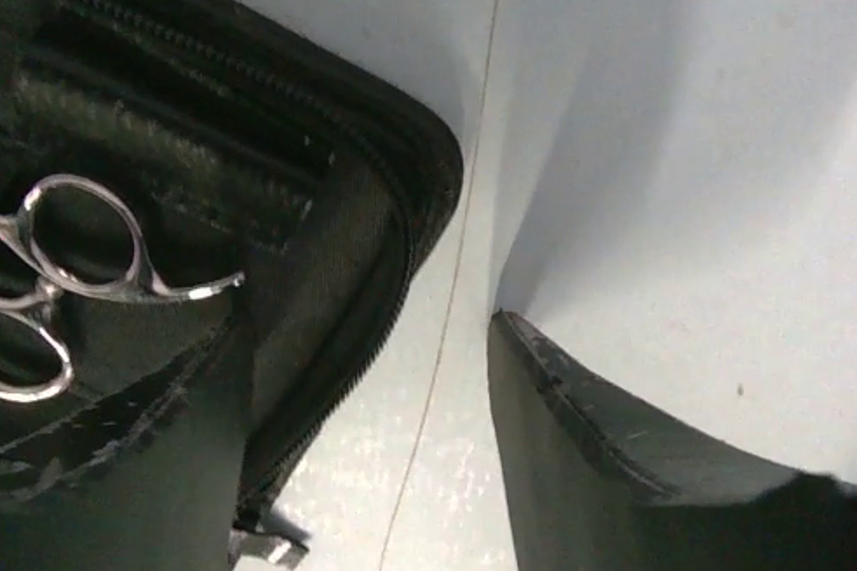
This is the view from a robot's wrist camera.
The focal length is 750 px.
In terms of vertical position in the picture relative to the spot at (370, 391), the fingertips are further up.
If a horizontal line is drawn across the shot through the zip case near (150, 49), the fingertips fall below it.
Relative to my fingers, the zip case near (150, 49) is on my left.
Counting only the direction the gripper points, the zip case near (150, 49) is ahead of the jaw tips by 22 millimeters.
